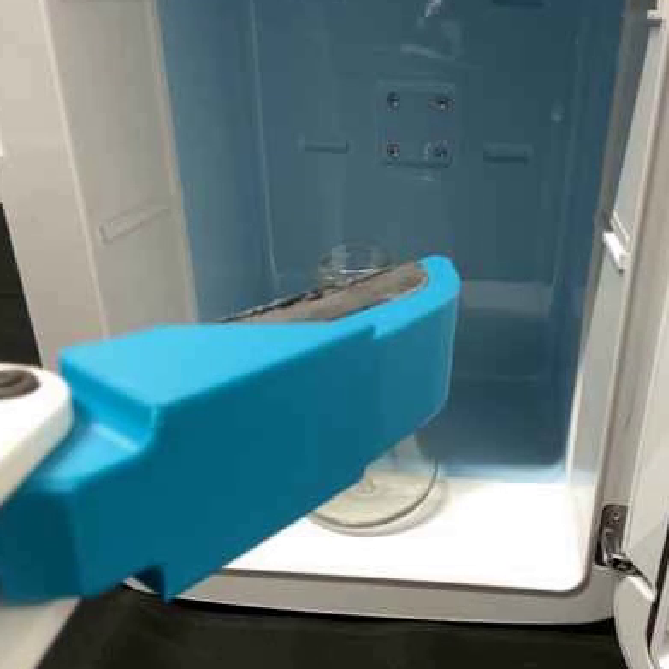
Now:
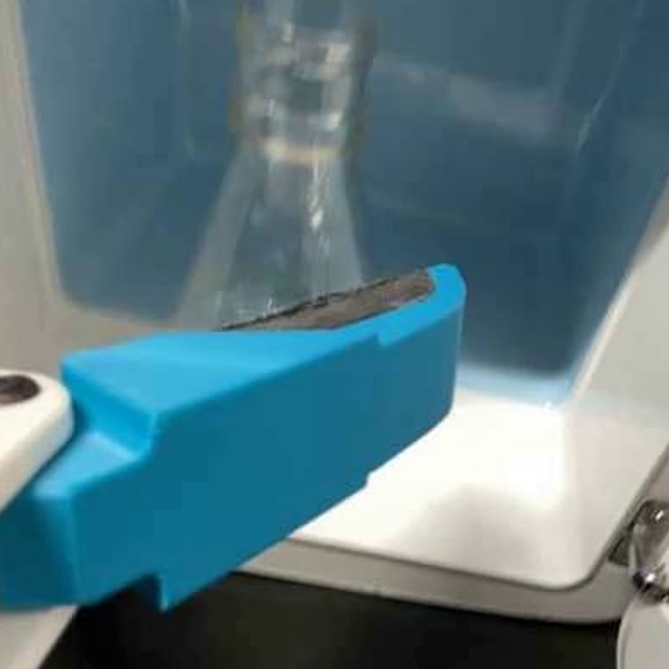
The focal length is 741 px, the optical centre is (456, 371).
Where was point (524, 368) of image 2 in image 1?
[533, 461]
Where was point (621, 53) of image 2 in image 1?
[559, 251]
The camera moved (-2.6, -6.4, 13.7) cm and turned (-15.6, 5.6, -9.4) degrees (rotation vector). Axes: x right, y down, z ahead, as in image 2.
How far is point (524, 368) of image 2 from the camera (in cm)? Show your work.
Same point in image 1: (533, 461)
Lens distortion: small
Corrected for the turn = (533, 461) rotated by (15.6, -5.6, 9.4) degrees = (461, 264)
Disparity in y = 264 − 368 = -104 px
Pixels from centre = 264 − 371 = -107 px
Depth = (focal length × move down − pixels from centre × move ahead) ÷ disparity = (741 × (-6.4) − (-107) × 13.7) ÷ (-104) = (-4742.4 − (-1465.9)) ÷ (-104) = -3276.5 ÷ (-104) = 31.5 cm
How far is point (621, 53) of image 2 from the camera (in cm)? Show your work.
Same point in image 1: (559, 251)
Lens distortion: small
Corrected for the turn = (559, 251) rotated by (15.6, -5.6, 9.4) degrees = (528, 47)
Disparity in x = 528 − 621 = -93 px
Pixels from centre = 528 − 456 = 72 px
Depth = (focal length × move right − pixels from centre × move ahead) ÷ disparity = (741 × (-2.6) − 72 × 13.7) ÷ (-93) = (-1926.6 − 986.4) ÷ (-93) = -2913 ÷ (-93) = 31.3 cm
